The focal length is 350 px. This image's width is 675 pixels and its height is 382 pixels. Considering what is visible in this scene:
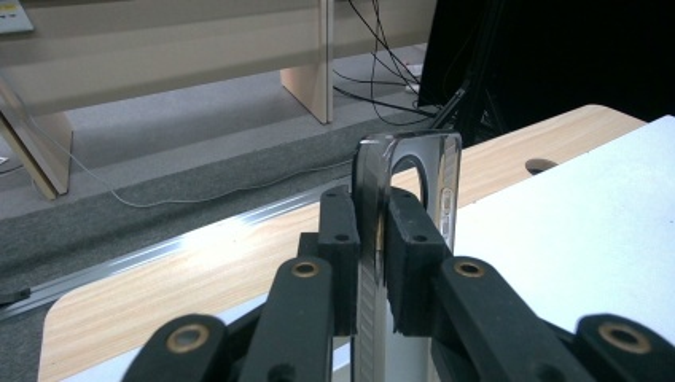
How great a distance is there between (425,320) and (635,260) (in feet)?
1.121

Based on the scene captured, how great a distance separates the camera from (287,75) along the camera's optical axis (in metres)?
2.048

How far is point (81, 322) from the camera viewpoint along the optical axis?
0.286 metres

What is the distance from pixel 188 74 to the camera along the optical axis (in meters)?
1.376

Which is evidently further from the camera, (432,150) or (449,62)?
(449,62)

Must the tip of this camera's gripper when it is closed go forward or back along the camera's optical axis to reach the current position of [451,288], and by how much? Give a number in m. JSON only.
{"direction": "back", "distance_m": 0.048}

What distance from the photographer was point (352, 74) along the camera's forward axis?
2275 mm

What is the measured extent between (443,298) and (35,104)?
5.237ft

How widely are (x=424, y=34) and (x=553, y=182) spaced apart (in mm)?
1541

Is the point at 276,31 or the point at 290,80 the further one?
the point at 290,80

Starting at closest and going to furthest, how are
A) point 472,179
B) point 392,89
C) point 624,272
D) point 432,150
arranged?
point 432,150
point 624,272
point 472,179
point 392,89

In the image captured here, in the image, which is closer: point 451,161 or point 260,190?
point 451,161

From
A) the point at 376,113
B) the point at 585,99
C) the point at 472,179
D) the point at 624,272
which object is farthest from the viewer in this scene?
the point at 376,113

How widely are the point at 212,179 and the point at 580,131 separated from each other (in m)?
1.324

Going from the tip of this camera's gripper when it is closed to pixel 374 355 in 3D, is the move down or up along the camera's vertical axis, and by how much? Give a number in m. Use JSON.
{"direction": "down", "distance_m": 0.042}

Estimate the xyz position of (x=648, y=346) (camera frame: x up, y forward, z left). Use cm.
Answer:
(-2.4, 5.3, -4.8)

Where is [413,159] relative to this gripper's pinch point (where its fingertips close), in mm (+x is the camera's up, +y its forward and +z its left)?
(18, 1, -16)

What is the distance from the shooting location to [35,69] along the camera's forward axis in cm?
114.1

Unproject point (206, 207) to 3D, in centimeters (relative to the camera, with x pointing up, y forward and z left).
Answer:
(-6.3, 135.4, 51.3)

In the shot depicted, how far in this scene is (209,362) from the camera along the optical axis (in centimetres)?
5.1

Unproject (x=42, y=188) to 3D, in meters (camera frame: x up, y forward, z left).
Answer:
(0.012, 1.349, 1.162)

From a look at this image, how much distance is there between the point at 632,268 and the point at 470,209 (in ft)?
0.475

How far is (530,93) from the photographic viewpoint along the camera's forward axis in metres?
1.276

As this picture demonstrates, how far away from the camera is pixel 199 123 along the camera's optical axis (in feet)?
6.045

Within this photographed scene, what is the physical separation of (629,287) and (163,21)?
144.8 centimetres

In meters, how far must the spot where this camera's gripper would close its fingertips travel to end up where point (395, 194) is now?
0.013

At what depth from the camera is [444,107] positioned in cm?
148.9
